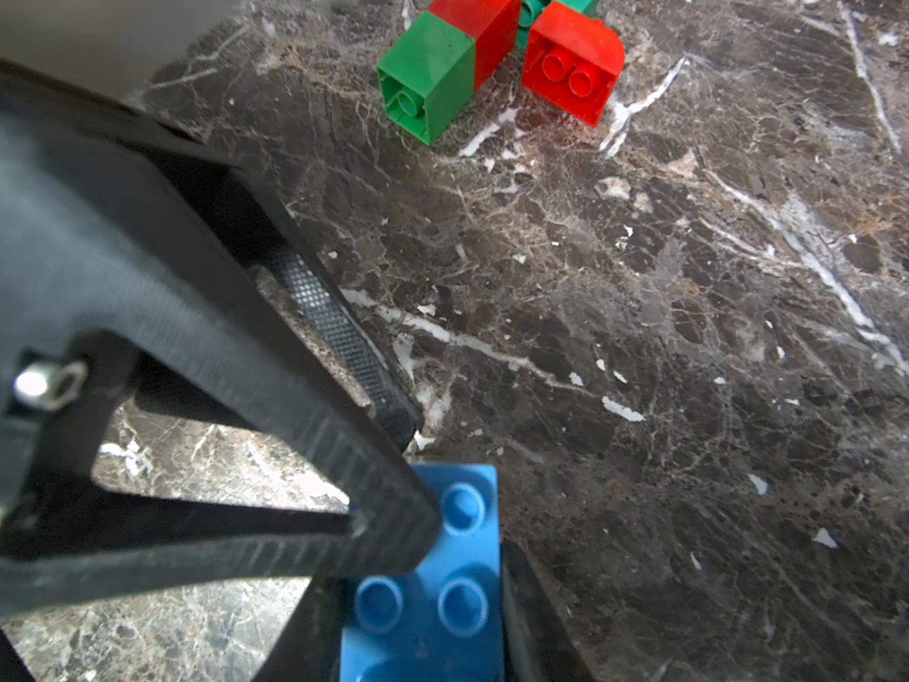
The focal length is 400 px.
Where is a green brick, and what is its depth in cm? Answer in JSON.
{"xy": [428, 62], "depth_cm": 19.0}
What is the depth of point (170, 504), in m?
0.072
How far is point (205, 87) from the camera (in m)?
0.239
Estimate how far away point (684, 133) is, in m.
0.205
